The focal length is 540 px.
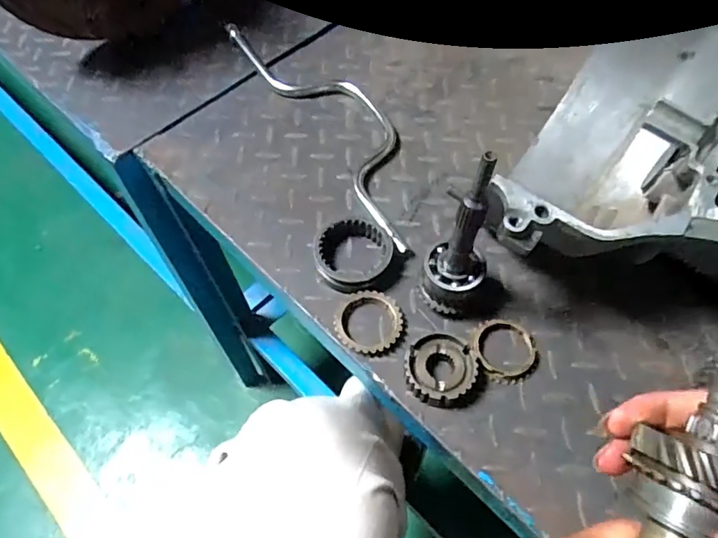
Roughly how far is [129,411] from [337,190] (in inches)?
33.47

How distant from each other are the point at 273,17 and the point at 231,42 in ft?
0.229

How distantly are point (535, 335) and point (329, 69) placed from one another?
378 millimetres

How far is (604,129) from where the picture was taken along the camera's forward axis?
538 mm

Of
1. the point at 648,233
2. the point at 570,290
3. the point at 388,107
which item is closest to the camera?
the point at 648,233

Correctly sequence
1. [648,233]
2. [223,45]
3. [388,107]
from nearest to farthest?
[648,233]
[388,107]
[223,45]

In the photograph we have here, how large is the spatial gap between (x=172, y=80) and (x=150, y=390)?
735 millimetres

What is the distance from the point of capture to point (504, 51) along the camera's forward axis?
64.0cm

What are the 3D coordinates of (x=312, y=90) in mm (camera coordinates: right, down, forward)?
(-53, -201, 610)

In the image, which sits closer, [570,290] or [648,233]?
[648,233]

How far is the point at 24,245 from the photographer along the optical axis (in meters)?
1.282

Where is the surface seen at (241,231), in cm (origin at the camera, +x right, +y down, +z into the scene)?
(-11.2, -3.5, 51.4)

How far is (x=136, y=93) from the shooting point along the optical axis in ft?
2.067

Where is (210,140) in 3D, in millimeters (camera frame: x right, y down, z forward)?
(-156, -135, 569)

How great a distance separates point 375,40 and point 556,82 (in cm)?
21.3

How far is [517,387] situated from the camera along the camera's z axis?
0.434 meters

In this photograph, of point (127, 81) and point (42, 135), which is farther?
point (42, 135)

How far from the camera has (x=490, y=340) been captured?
458 millimetres

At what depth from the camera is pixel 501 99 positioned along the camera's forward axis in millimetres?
596

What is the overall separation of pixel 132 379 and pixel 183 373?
0.340ft

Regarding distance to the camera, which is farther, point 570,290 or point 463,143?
point 463,143

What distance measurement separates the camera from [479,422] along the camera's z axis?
0.422m

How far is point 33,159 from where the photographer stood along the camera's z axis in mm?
1243
